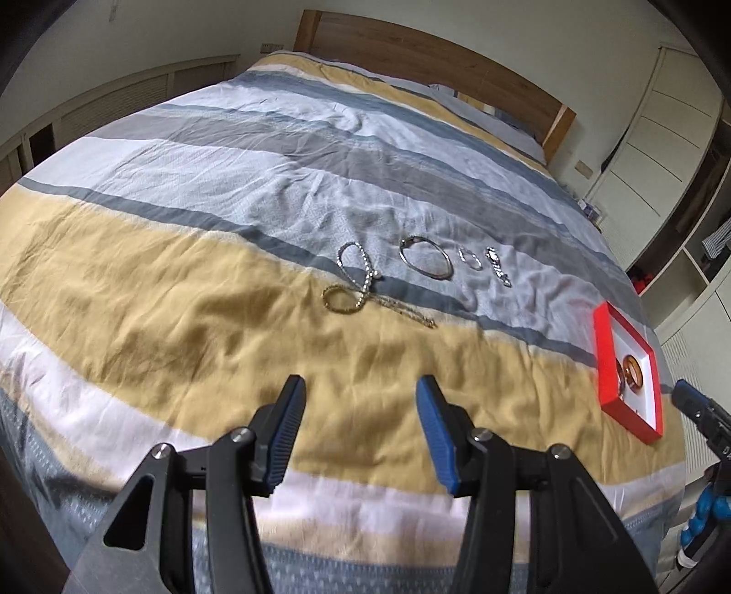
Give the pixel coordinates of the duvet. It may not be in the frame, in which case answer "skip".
(183, 283)
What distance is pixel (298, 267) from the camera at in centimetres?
25.0
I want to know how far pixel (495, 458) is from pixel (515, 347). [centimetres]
25.3
